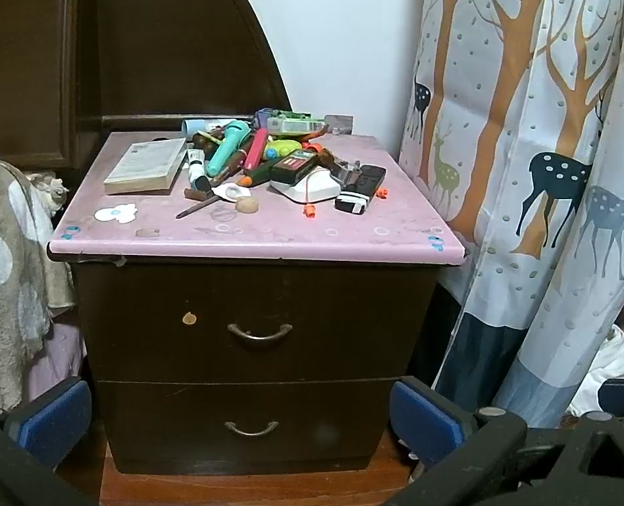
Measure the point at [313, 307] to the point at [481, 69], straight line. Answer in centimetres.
Straight line: 34.7 centimetres.

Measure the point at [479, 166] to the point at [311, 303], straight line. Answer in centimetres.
Straight line: 26.1 centimetres.

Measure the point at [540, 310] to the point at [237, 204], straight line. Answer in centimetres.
Straight line: 39.3 centimetres.

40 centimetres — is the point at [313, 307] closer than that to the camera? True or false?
false

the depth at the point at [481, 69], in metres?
Maybe 0.527 metres.

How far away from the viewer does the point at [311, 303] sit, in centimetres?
About 58.2 centimetres.

